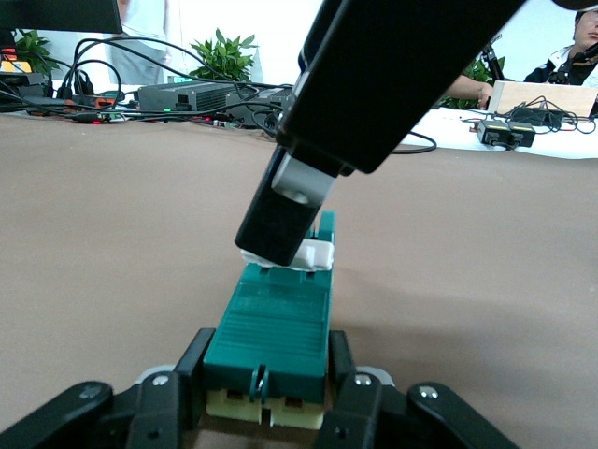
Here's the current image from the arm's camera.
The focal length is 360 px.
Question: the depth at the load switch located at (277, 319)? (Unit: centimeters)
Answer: 14.6 cm.

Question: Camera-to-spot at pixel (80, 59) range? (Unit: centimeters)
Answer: 74.0 cm.

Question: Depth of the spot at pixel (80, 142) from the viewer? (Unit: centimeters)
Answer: 49.7 cm.

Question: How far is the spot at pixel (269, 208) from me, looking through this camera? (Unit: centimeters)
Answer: 13.6 cm.

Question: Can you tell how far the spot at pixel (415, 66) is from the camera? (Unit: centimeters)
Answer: 9.9 cm.

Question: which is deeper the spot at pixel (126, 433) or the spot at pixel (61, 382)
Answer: The spot at pixel (61, 382).

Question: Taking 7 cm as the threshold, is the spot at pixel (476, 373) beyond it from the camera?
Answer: Yes.

